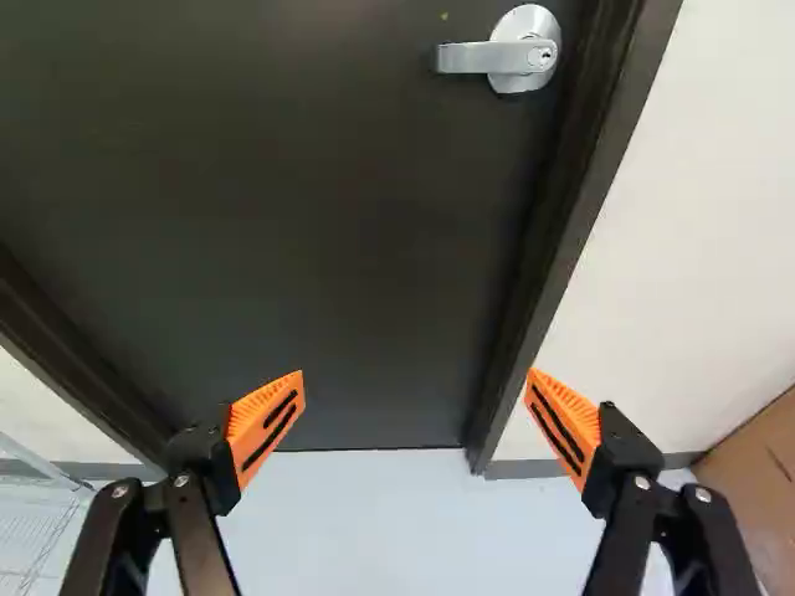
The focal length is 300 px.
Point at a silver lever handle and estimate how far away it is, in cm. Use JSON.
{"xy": [526, 56], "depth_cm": 28.9}
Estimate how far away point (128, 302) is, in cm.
57.1
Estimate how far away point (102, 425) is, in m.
0.69
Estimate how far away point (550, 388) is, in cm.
15.5
